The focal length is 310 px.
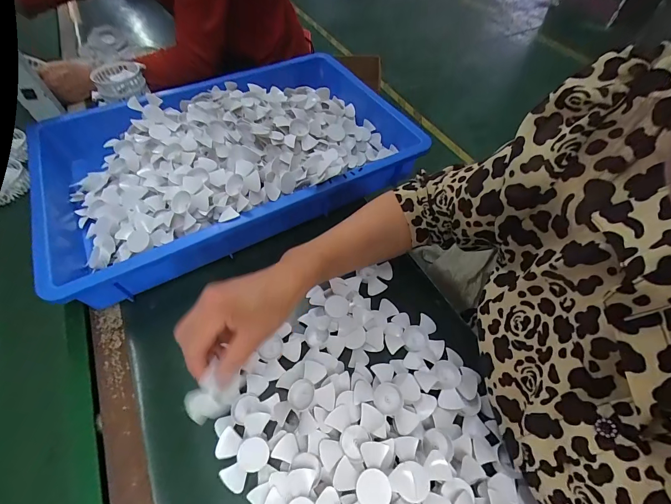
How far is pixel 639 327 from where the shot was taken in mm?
179

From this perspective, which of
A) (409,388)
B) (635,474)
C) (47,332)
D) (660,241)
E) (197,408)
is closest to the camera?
(660,241)

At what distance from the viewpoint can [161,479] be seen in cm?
32.1

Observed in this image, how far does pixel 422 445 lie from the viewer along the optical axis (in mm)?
325

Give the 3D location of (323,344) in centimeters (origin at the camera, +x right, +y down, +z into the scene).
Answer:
(-1.4, 11.5, 39.3)

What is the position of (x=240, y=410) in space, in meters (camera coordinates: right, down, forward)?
(-0.106, 0.177, 0.351)

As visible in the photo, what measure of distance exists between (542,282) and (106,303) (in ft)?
1.609

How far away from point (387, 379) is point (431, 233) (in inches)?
7.04

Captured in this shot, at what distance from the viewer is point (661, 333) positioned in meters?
0.175

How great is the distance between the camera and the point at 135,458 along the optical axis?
1.086 ft

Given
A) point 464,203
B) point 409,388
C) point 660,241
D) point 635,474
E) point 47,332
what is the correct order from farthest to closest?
1. point 47,332
2. point 409,388
3. point 464,203
4. point 635,474
5. point 660,241

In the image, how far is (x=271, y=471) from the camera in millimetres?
322

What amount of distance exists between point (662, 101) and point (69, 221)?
66.8 cm

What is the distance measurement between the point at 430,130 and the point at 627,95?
1.910 meters

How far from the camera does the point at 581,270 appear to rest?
0.224 meters

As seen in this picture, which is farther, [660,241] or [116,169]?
[116,169]

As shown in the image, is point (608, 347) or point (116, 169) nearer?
point (608, 347)

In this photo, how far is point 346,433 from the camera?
317mm

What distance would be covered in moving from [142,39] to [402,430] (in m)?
1.200

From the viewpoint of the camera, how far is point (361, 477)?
28.7 centimetres

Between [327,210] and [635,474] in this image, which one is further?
[327,210]

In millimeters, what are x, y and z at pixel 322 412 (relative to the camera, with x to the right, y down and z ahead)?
(-13, 170, 332)

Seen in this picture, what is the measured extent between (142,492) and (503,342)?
1.244 feet
